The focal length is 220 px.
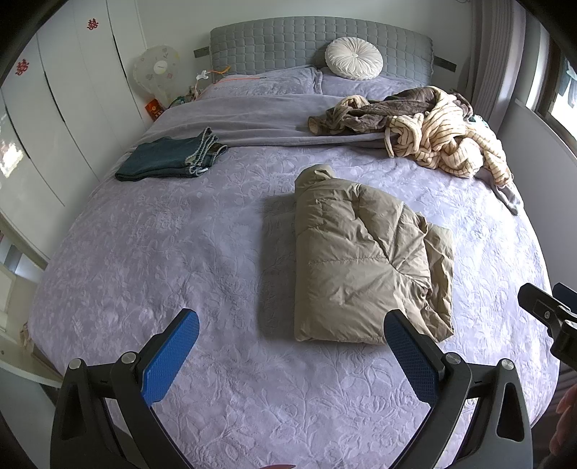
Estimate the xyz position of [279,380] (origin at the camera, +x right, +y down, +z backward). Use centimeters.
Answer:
(-1.6, 22.7, -32.9)

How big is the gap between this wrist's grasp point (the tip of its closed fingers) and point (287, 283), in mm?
306

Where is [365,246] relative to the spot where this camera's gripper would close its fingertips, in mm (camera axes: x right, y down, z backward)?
(124, -34, -214)

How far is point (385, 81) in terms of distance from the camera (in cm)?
105.4

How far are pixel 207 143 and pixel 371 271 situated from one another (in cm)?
69.1

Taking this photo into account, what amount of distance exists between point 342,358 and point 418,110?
0.753m

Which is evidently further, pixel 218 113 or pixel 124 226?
pixel 218 113

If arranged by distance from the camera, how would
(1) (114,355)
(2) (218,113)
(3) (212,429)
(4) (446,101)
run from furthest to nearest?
(2) (218,113) → (4) (446,101) → (1) (114,355) → (3) (212,429)

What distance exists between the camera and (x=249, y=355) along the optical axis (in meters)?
0.358

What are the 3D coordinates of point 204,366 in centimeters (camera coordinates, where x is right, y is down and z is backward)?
(-15.5, 22.0, -34.5)

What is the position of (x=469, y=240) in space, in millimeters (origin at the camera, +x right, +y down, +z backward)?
(482, -15, -451)

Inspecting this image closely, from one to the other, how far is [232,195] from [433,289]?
0.523 meters

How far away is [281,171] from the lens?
630 millimetres

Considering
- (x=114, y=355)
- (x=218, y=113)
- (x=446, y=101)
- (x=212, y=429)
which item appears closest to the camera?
(x=212, y=429)

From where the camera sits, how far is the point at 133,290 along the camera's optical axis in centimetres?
43.5

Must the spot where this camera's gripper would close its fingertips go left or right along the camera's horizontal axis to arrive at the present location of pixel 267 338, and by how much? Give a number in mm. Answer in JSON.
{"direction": "left", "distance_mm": 39}

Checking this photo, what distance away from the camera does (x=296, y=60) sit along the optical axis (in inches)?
45.03

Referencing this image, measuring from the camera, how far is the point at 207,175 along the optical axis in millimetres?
647

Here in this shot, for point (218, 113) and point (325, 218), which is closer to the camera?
point (325, 218)

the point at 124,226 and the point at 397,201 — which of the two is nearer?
the point at 397,201

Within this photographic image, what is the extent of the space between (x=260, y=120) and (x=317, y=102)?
0.285 meters

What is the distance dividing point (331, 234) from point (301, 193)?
0.459 ft

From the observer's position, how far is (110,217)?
0.574 m

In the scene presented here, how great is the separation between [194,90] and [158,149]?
121.9cm

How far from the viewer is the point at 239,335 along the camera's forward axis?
0.380 meters

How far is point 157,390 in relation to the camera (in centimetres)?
6.3

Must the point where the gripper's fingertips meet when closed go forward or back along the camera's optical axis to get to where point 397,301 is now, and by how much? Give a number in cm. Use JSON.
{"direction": "forward", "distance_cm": 16.1}
